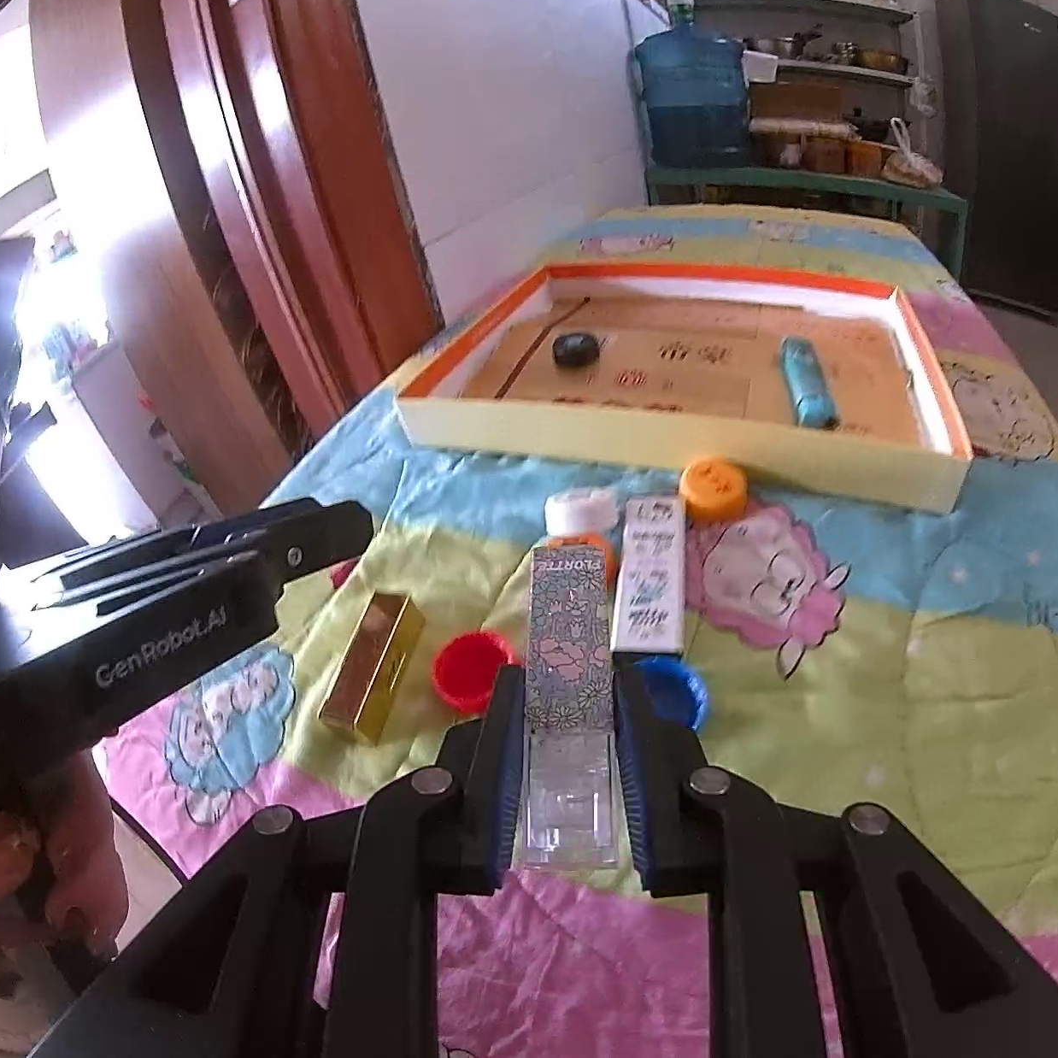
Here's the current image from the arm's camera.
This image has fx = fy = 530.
For grasp planning: is the width of the orange cap at pixel [714, 489] less than 1.4 cm? Return JSON.
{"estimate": false}
Image question: is the red cap at pixel [467, 666] up or down from the white Hello Kitty box at pixel [685, 380]? Return JSON.
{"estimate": "down"}
I need the red cap at pixel [467, 666] at the white Hello Kitty box at pixel [685, 380]. Do I move it left or right in the picture? Return JSON.
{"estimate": "right"}
